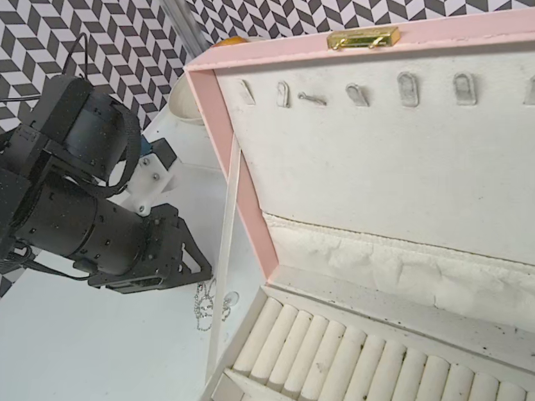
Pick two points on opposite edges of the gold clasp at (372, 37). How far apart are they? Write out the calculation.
Actual span ~ 3.2 cm
Endpoints: (327, 42), (399, 35)
Apparent span = sqrt((399 - 327)**2 + (42 - 35)**2) = 72 px
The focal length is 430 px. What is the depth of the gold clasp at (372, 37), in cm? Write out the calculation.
Depth = focal length * actual span / apparent span = 430 * 3.2 / 72 = 19.1 cm
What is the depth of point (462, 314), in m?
0.271
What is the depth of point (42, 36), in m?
0.666
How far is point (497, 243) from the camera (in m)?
0.235
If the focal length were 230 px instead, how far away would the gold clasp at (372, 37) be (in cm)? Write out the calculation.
Depth = focal length * actual span / apparent span = 230 * 3.2 / 72 = 10.2 cm
